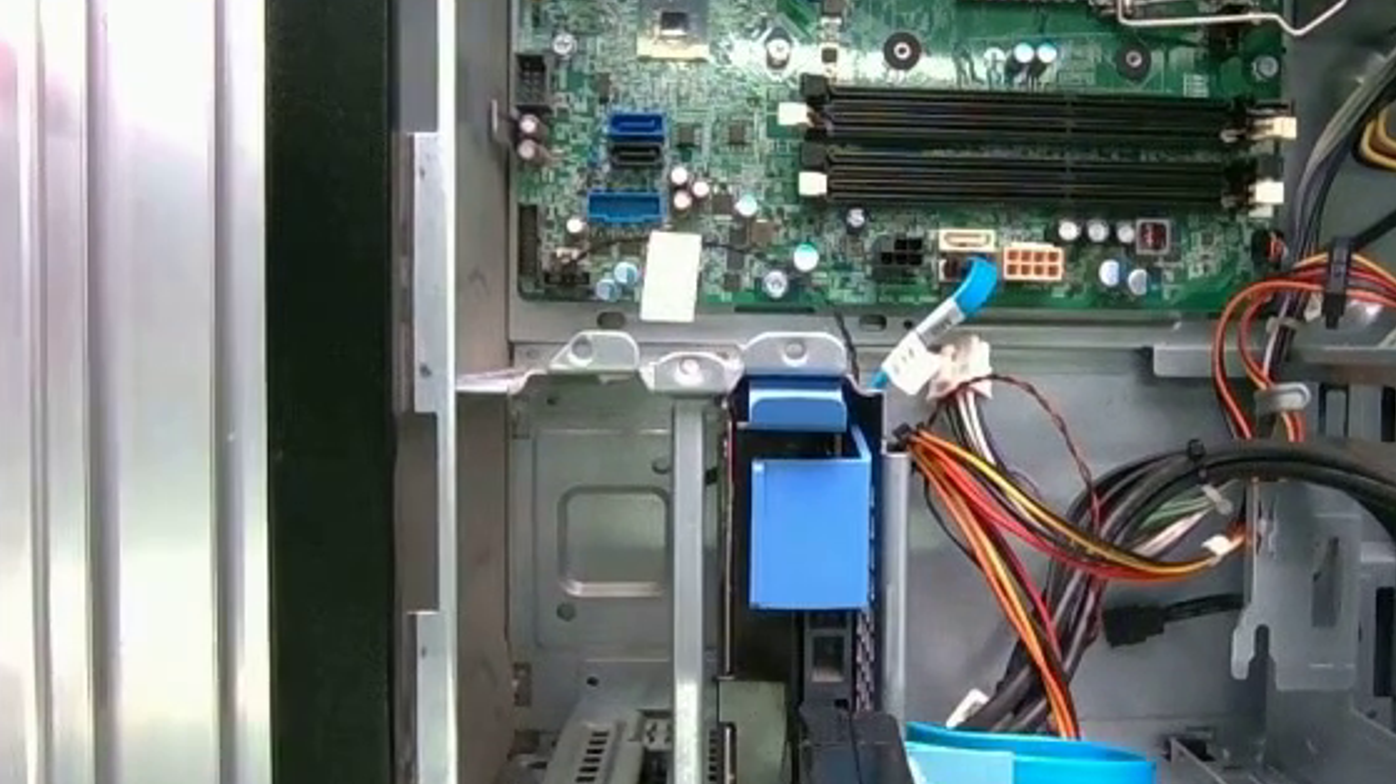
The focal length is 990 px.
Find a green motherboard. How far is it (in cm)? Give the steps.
Position in the image: (817, 31)
Endpoints: (513, 26), (1279, 39)
Size in the image = sqrt((1279 - 513)^2 + (39 - 26)^2) = 766 px
Real size: about 24.2 cm
Depth = focal length * real size / size in the image = 990 * 24.2 / 766 = 31.3 cm
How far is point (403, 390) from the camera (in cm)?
15.4
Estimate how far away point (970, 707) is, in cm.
26.1
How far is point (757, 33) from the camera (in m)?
0.306
